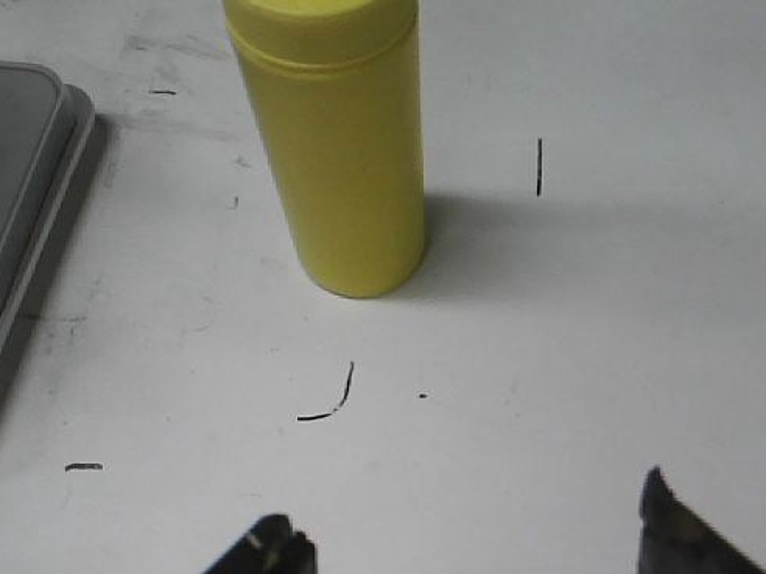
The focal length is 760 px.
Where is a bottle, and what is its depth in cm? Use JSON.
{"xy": [329, 66], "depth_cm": 24.0}
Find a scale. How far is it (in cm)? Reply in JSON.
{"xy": [28, 123], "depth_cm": 36.2}
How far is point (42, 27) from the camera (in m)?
0.439
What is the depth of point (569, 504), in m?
0.325
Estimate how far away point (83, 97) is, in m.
0.390
